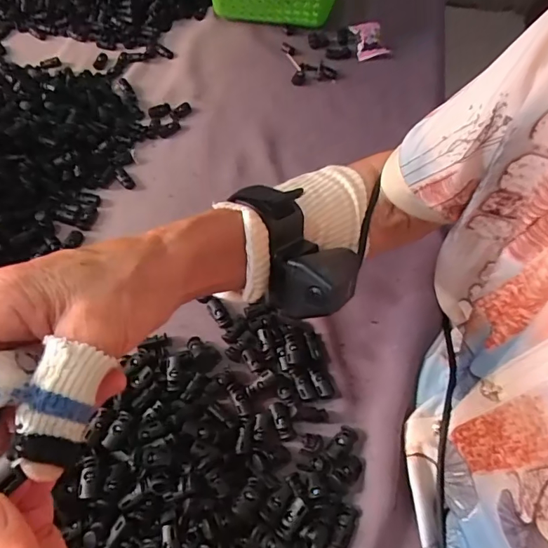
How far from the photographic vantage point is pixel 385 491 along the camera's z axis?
357 millimetres

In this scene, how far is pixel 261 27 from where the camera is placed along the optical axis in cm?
66.9

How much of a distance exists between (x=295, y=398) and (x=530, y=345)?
0.608 ft

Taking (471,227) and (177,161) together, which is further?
(177,161)

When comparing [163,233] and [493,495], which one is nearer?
[163,233]

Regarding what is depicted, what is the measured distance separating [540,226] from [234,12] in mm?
589

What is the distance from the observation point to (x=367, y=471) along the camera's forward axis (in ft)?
1.20

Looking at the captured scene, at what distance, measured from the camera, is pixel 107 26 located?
635 millimetres

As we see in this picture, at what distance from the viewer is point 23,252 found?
43.4 cm

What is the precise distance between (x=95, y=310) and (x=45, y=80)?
0.48 meters

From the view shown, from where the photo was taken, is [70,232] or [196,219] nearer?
[196,219]

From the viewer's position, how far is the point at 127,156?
513mm

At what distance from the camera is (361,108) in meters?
0.60

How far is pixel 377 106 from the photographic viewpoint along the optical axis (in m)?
0.61

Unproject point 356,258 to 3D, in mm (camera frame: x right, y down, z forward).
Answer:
(54, -11, 317)

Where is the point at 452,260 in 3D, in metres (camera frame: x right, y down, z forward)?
(0.130, -0.011, 0.359)

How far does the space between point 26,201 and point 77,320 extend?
1.125 feet

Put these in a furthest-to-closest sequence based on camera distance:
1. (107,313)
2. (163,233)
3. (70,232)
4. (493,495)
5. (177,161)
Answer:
(177,161), (70,232), (493,495), (163,233), (107,313)

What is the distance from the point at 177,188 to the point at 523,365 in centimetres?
36.4

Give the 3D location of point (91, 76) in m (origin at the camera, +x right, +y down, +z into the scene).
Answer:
(-0.241, -0.261, 0.572)

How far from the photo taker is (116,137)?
519 millimetres

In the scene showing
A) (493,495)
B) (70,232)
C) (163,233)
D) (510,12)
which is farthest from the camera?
(510,12)

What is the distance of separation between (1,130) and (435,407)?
0.49m
